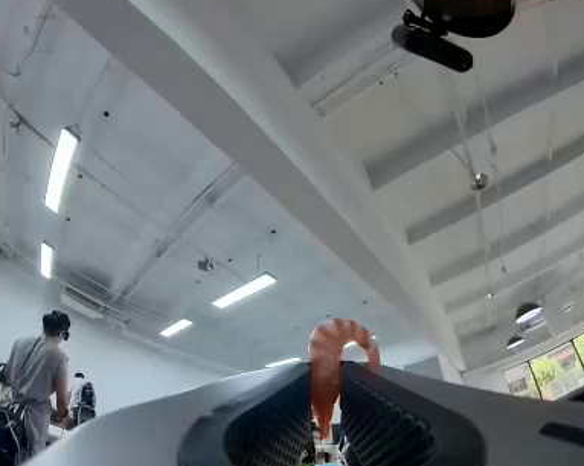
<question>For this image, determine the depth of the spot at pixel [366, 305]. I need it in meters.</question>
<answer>4.922 m.</answer>
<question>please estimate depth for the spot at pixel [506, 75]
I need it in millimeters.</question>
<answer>1702 mm.</answer>
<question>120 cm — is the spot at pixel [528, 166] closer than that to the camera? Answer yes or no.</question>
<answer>No.</answer>
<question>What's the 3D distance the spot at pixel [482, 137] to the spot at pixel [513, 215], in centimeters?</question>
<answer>193.1 cm.</answer>
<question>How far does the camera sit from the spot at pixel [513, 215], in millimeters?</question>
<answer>3010 mm.</answer>
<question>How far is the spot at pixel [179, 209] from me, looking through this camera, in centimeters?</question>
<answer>291.3 cm.</answer>
